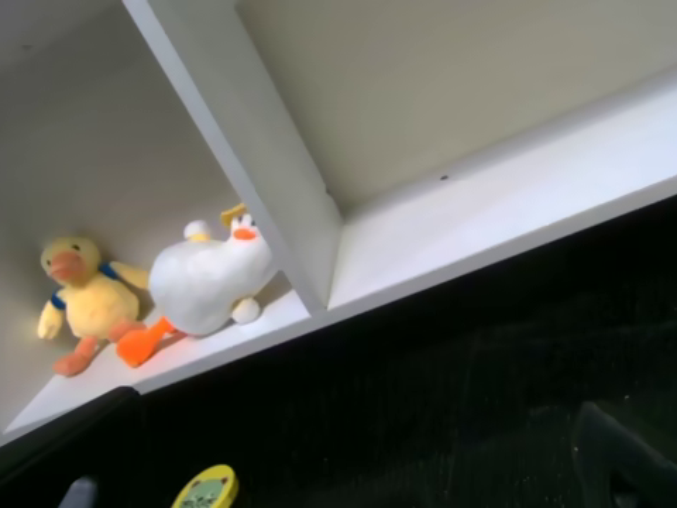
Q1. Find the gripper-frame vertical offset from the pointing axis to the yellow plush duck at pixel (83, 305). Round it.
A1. Down: 17 centimeters.

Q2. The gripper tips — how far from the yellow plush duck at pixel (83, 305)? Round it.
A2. 44 centimeters.

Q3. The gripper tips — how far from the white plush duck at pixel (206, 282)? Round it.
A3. 27 centimeters.

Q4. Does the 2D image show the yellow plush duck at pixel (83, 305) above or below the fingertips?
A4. Above.

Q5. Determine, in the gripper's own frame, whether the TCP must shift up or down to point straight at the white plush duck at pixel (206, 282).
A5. Down.

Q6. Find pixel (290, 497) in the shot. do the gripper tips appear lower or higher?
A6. Higher.

